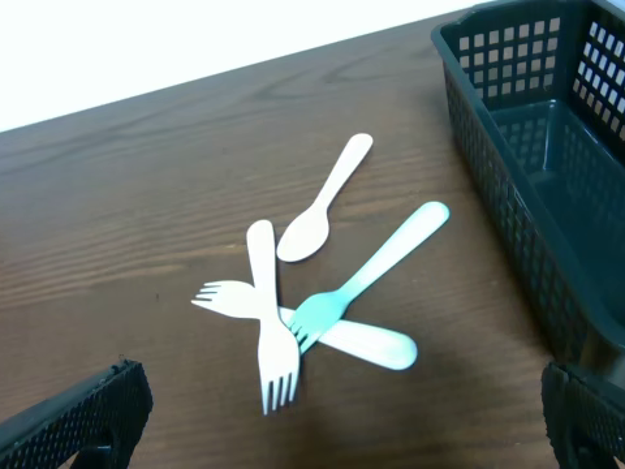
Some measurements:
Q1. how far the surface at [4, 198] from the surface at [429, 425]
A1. about 49.1 cm

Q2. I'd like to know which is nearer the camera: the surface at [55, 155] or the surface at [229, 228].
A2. the surface at [229, 228]

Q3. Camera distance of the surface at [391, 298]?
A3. about 26.8 cm

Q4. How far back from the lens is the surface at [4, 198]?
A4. about 47.4 cm

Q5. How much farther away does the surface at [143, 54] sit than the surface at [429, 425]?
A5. about 34.0 cm

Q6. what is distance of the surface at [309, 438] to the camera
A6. about 22.1 cm

